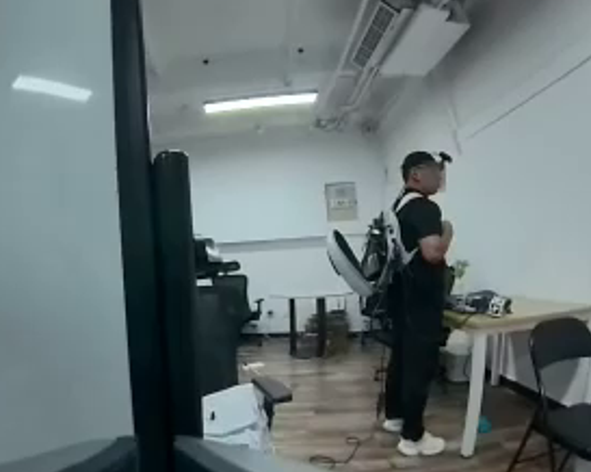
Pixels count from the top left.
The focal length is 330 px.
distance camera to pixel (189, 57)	3334 mm.
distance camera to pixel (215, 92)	4083 mm.
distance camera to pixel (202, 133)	4571 mm.
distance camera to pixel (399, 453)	1914 mm.
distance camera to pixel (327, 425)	2292 mm.
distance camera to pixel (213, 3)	2723 mm.
